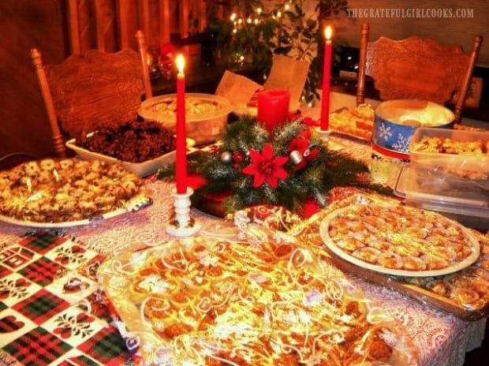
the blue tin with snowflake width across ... 0.20 m
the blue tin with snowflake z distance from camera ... 2.12 m
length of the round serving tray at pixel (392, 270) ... 0.30 m
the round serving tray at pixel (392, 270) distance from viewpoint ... 1.59 m
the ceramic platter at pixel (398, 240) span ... 0.31 m
